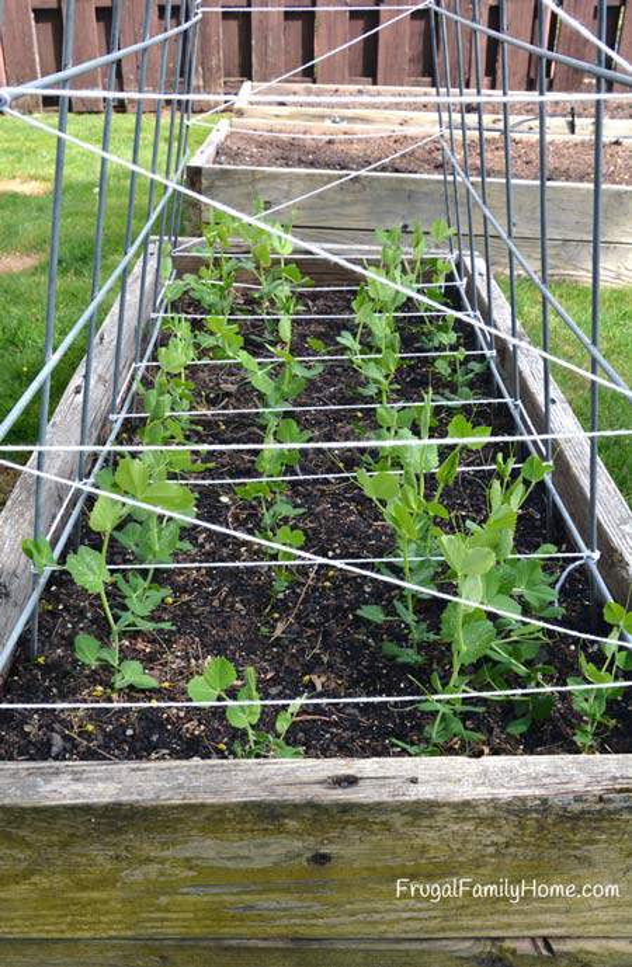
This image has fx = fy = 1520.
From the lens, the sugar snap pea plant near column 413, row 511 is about 6.9 ft away.
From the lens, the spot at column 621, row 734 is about 6.5 ft away.
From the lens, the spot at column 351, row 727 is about 6.6 ft away.
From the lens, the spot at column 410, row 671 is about 6.9 ft away.
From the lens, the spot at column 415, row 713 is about 6.6 ft away.
